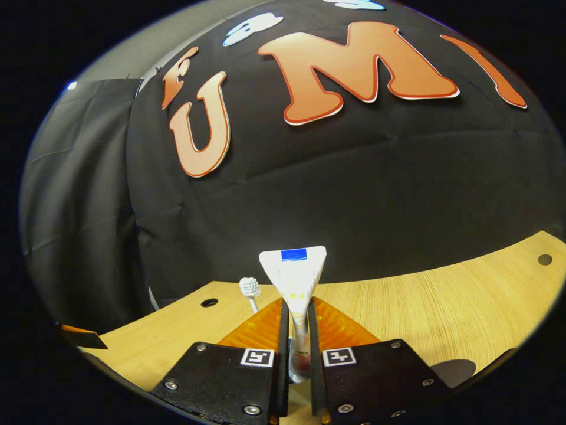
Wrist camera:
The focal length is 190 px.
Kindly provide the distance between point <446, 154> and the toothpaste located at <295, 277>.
Between point <446, 154> and the toothpaste located at <295, 277>, the distance is 31.5 centimeters.

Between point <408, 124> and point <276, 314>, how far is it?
From point <276, 314> to point <408, 124> it is 33.9 centimeters.

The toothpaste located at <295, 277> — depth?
From the lens, the toothpaste located at <295, 277> is about 14.0 centimeters away.

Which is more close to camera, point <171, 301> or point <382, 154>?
Between point <382, 154> and point <171, 301>, the nearer to the camera turns out to be point <382, 154>.

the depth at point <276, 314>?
In camera coordinates, point <276, 314> has a depth of 10.8 centimeters.

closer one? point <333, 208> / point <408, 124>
Between point <333, 208> and point <408, 124>, the one more in the foreground is point <408, 124>.

